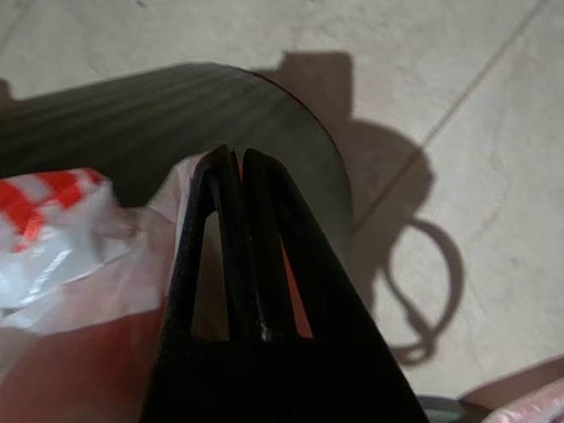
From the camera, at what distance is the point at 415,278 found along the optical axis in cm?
41.2

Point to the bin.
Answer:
[163,126]

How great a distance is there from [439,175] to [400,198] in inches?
1.18

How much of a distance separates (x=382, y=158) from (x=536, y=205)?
0.347 ft

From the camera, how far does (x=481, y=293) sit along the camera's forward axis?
411 millimetres

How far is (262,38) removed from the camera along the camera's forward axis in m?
0.396

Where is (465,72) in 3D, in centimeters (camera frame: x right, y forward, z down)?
(12.1, 39.2, -9.4)

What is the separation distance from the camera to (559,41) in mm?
387

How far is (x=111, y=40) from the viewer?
1.325ft

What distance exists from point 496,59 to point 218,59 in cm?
18.8

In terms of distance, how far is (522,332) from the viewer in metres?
0.414

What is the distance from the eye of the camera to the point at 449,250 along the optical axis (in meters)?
0.409

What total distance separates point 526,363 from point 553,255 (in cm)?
7.7

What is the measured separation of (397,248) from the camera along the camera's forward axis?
410 millimetres

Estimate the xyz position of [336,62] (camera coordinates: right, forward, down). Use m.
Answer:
(0.036, 0.395, -0.105)
